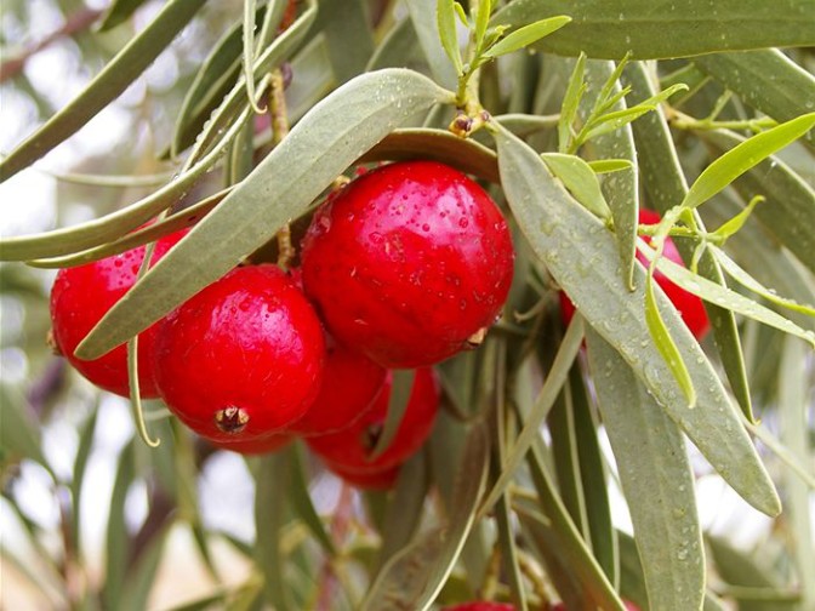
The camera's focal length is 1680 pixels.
Query: quick check: the fruit stem near (277, 138) or the green narrow leaf near (623, 317) closer to cam?
Result: Closer: the green narrow leaf
Query: How long do you think the fruit stem near (277, 138) is, in m? Roughly is fine.
Result: That's around 0.03 m.
Query: I'm wondering whether the partially hidden red fruit near (409, 263) is less wide than 0.06 m. Yes or no?
Result: Yes
Query: The cluster of red fruit near (317, 321) — depth, in m? Roughly is fine.
Result: Maybe 0.22 m.
Query: What does the green narrow leaf near (623, 317) measure lengthwise, in m? Roughly is fine.
Result: 0.06 m end to end.
Query: Estimate the distance between the camera and the partially hidden red fruit near (409, 263). In m, please. Roughly is fine.
Result: Roughly 0.21 m.
